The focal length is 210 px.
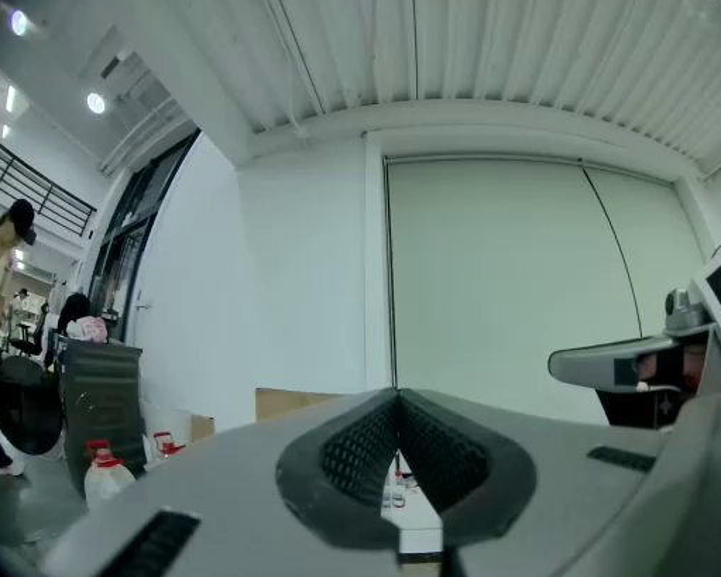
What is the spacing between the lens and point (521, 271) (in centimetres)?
107.5

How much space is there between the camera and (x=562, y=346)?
90.5 cm

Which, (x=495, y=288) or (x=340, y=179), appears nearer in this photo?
(x=495, y=288)

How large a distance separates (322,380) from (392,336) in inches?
17.53

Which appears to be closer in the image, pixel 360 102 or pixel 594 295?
pixel 594 295

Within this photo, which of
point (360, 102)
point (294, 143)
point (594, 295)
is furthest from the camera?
point (294, 143)

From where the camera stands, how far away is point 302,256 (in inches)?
48.46

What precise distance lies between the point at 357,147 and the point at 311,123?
46.3cm

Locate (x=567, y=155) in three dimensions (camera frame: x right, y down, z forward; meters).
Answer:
(1.743, -1.162, 1.124)

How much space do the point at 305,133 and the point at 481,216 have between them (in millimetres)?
1440

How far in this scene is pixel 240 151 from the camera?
1529mm

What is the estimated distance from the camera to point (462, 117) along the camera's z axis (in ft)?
3.866

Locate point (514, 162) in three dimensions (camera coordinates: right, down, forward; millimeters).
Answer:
(1179, -1002, 1255)

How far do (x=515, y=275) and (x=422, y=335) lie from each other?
681 mm

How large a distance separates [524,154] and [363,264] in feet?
5.286

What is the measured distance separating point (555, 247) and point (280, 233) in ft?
5.932

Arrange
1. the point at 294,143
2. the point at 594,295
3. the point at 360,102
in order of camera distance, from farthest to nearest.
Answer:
the point at 294,143 → the point at 360,102 → the point at 594,295

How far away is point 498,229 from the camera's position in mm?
1172

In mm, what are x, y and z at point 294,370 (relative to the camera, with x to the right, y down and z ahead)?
(-348, 420, 1069)

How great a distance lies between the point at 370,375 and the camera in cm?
95.9

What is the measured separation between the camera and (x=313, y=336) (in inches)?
42.74

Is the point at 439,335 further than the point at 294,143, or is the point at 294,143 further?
the point at 294,143

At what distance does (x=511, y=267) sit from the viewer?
1.098 metres
